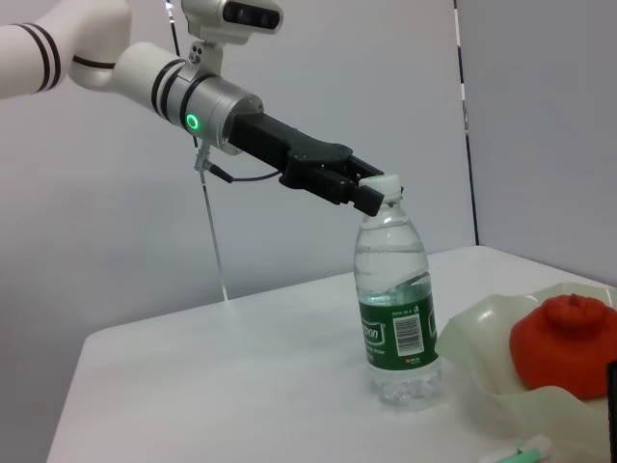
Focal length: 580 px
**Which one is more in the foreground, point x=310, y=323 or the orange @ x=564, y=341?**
The orange @ x=564, y=341.

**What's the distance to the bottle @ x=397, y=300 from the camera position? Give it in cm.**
44.6 centimeters.

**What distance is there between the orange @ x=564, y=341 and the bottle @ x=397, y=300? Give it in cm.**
12.8 centimeters.

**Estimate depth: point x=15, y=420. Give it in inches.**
31.8 inches.

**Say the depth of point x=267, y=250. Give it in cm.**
86.4 centimeters.

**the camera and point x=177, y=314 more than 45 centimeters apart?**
Yes.

